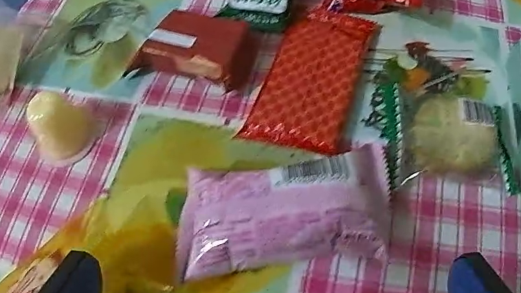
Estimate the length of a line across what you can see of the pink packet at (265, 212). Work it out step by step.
Physical size ≈ 10.3 cm
Edges: (179, 221), (387, 201)
Apparent size = √((387 − 179)² + (221 − 201)²) = 209 px
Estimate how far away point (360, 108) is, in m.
0.258
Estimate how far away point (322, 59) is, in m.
0.267
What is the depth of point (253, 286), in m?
0.205
